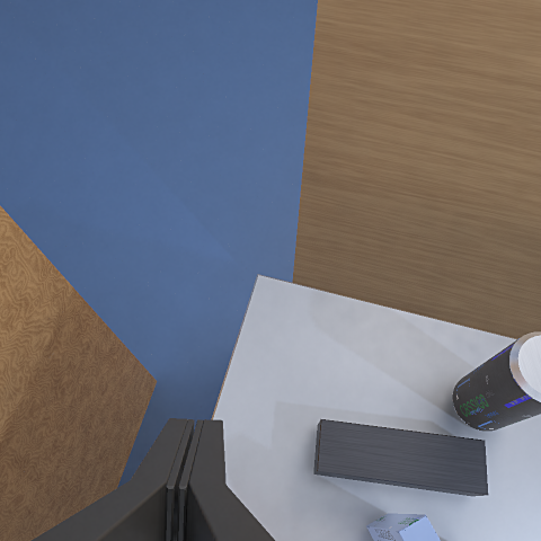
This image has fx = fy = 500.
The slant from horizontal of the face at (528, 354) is 0°.
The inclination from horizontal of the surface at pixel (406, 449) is 0°.
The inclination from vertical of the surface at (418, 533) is 90°.
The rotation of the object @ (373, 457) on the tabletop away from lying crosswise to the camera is 7°.
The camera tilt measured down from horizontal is 64°.
